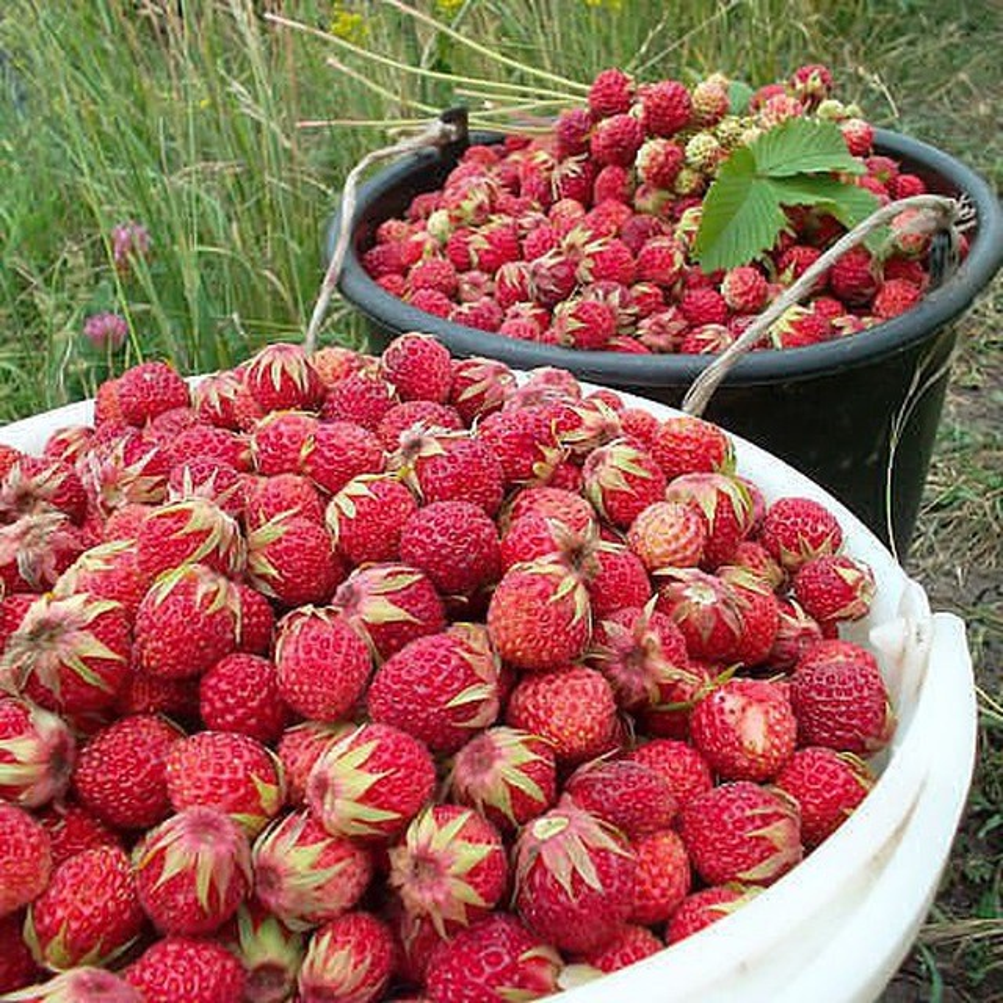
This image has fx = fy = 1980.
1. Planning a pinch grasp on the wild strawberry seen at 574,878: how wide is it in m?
0.017 m
